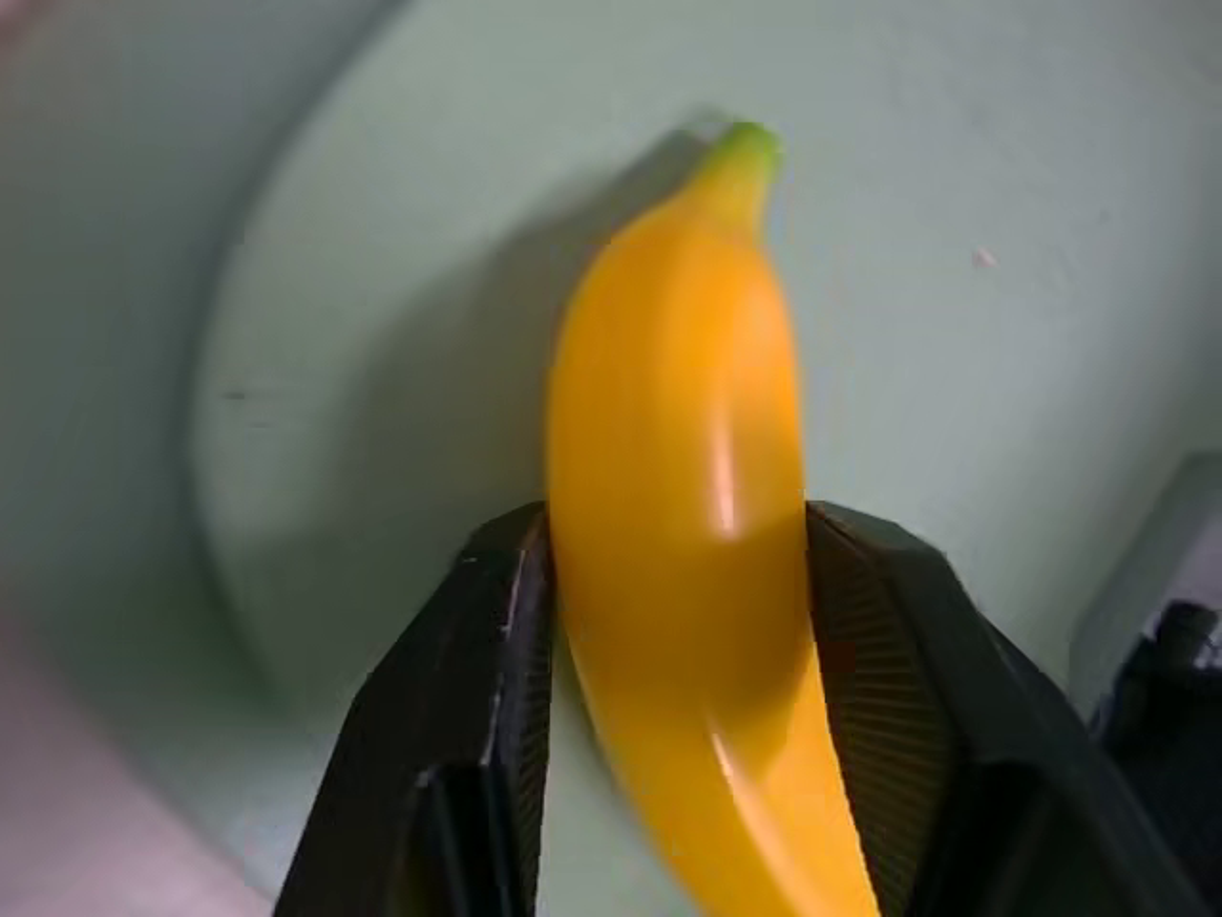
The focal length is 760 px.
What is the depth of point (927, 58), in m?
0.14
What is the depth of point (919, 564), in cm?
7.8
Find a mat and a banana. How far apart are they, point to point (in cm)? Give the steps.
Mat: pixel (993, 247), depth ≈ 15.9 cm
Banana: pixel (697, 499), depth ≈ 8.9 cm
Offset across the image ≈ 8.7 cm
Depth offset = 15.9 - 8.9 = 7.0 cm
Straight-line distance = √(offset across the image² + depth offset²) = √(8.7² + 7.0²) = 11.2 cm
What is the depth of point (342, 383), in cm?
9.4
